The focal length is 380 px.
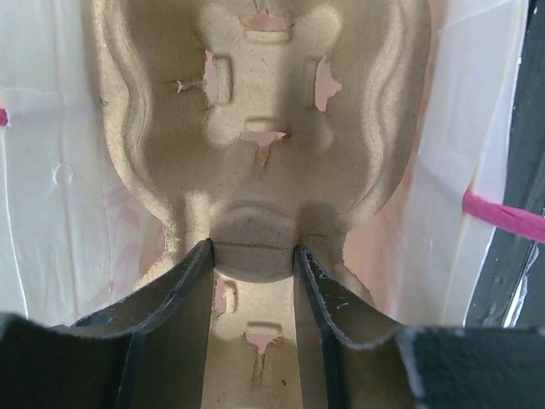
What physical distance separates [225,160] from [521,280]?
325 millimetres

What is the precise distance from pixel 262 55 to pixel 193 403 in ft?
0.412

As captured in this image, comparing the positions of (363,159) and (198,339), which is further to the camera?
(363,159)

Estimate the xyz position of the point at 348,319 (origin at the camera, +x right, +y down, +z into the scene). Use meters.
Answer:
(0.016, 0.023, 0.076)

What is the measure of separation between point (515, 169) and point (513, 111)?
5.0 cm

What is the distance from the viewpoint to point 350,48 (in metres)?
0.129

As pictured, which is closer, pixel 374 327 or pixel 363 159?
pixel 374 327

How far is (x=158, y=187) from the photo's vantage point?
5.50 inches

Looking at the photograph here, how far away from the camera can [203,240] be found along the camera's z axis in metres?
0.143

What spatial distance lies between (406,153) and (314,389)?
79mm

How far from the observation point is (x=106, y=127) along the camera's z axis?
128mm

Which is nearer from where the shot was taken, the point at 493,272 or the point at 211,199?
the point at 211,199

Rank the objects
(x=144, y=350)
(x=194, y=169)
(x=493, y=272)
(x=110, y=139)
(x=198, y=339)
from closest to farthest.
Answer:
(x=144, y=350) → (x=198, y=339) → (x=110, y=139) → (x=194, y=169) → (x=493, y=272)

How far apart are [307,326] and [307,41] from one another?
10.6 cm

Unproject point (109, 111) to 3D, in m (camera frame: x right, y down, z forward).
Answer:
(-0.054, -0.031, 0.126)

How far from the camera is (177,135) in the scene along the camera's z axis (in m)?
0.148

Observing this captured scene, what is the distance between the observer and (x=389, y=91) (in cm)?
11.7

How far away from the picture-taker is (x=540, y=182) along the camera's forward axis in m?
0.326

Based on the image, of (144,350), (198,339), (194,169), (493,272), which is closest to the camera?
(144,350)

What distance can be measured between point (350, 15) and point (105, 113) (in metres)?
0.088

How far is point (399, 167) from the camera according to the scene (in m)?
0.125

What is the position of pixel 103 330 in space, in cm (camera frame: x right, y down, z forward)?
(-3.0, 2.2, 6.6)

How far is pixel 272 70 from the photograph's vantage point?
154mm
